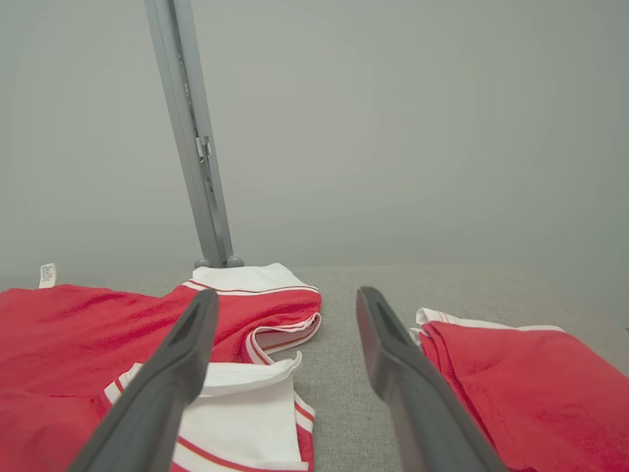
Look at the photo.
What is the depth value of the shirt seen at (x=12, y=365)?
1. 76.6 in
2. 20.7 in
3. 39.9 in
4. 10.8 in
4
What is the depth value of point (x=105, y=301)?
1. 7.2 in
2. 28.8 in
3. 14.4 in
3
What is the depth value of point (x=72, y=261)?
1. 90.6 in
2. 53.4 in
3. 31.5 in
3
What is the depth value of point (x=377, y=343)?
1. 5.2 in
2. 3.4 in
2
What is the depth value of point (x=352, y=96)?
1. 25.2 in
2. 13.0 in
1
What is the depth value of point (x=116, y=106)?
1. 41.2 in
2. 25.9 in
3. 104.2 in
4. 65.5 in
2
